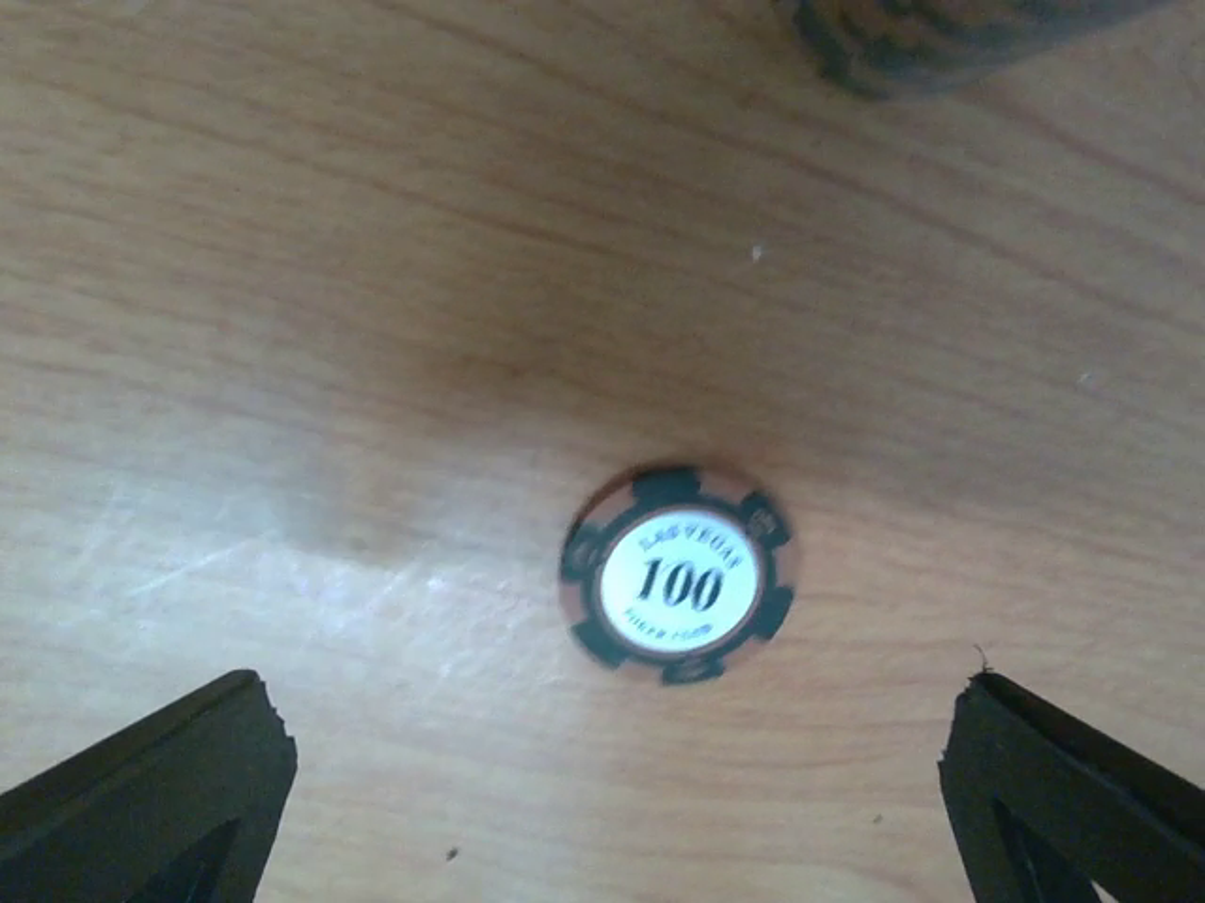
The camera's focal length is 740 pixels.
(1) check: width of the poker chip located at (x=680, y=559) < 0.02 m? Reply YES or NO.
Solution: NO
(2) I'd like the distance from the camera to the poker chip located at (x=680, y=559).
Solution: Roughly 121 mm.
